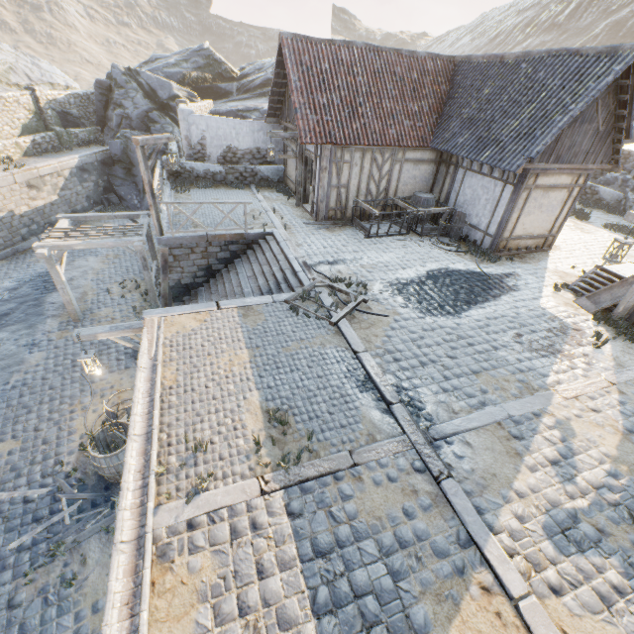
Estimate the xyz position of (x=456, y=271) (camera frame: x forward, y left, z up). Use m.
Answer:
(10.45, -4.59, 1.49)

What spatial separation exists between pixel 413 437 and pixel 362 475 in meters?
1.13

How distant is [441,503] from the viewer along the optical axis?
176 inches

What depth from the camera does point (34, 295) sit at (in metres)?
13.2

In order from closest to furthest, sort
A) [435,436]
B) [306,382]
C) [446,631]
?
[446,631] → [435,436] → [306,382]

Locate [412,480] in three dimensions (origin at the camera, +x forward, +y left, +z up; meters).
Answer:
(4.71, -1.42, -2.44)

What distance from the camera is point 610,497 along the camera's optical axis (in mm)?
4730

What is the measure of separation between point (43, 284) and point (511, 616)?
1812 cm

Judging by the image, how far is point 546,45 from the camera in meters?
71.6

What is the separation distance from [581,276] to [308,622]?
11589 mm

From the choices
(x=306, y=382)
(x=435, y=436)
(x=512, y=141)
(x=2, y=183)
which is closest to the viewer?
(x=435, y=436)

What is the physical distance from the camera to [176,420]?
5270 millimetres

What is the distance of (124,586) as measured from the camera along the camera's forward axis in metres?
3.50

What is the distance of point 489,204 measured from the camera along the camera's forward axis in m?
11.5

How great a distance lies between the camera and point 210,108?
24.2m

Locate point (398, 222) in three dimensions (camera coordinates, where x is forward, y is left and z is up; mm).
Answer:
(13094, -3376, 3908)

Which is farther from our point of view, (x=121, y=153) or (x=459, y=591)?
(x=121, y=153)

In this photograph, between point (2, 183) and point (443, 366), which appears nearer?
point (443, 366)

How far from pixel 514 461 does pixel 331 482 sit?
3.01 meters

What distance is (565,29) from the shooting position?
230ft

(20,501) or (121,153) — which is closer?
(20,501)

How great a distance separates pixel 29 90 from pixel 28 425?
21.8 metres

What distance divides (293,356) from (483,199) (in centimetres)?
976
